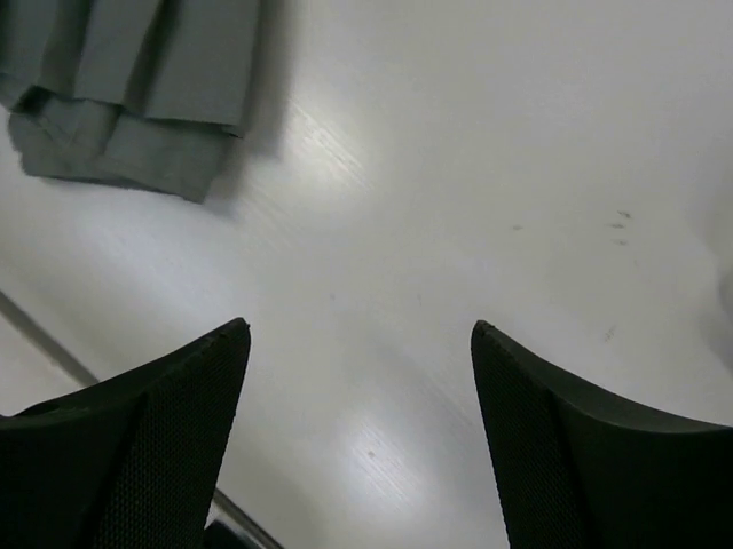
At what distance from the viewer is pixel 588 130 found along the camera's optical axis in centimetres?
35.7

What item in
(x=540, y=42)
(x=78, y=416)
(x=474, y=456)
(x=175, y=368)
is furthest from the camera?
(x=474, y=456)

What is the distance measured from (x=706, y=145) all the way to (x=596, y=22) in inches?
5.19

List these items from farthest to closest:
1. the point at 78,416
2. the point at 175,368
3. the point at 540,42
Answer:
1. the point at 540,42
2. the point at 175,368
3. the point at 78,416

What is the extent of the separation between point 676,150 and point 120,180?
1.464 feet

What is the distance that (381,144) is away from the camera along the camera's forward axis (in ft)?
1.188

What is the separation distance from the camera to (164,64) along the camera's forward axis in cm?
29.8

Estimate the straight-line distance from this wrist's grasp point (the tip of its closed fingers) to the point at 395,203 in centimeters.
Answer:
23.1

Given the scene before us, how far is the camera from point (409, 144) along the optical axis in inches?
14.23

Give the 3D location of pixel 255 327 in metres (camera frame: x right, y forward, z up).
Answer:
(-0.102, 0.381, -0.048)

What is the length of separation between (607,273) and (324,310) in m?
0.236

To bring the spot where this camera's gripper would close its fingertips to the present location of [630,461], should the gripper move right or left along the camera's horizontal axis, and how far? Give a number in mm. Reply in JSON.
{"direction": "right", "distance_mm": 38}

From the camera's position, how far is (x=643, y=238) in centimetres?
36.4

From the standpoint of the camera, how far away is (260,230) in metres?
0.372

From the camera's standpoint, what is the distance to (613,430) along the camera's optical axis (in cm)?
6.1

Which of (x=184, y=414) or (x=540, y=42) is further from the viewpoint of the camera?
(x=540, y=42)

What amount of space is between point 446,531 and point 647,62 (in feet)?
1.400

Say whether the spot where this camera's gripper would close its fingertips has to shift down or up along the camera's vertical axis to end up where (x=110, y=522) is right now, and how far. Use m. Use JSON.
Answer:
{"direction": "down", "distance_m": 0.023}

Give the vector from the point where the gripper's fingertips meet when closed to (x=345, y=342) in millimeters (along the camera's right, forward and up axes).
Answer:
(-21, 231, -41)

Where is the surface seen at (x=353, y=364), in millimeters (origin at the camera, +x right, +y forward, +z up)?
(-20, 382, -79)

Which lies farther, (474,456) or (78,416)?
(474,456)

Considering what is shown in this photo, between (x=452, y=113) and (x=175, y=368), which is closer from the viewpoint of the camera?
(x=175, y=368)

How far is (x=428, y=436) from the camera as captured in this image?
1.269ft

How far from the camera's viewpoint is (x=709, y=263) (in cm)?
36.4

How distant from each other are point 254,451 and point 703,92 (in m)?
0.475

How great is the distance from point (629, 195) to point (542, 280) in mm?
98

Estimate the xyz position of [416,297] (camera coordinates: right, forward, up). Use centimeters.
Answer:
(3.3, 37.4, -2.2)
